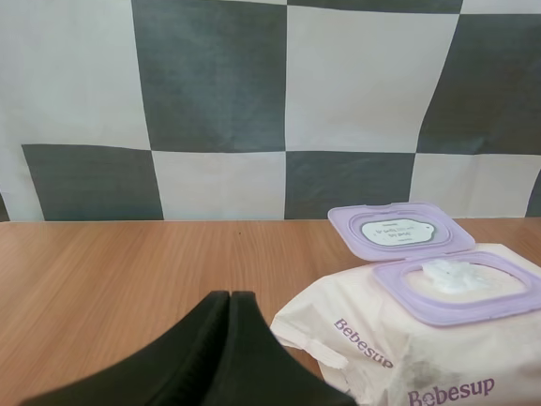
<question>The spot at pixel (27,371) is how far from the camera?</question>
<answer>I'd estimate 26.2 centimeters.</answer>
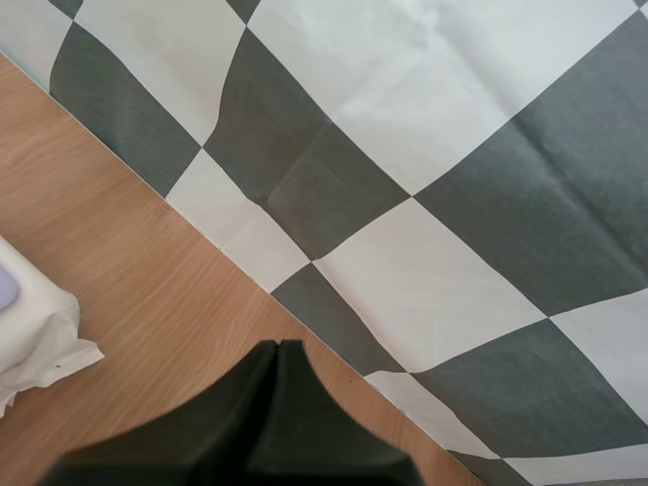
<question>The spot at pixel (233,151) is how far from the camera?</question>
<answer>I'd estimate 35.8 centimeters.</answer>
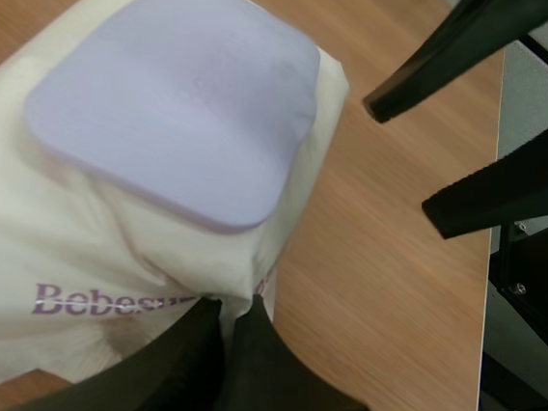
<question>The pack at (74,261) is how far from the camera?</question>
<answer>I'd estimate 9.5 centimeters.</answer>
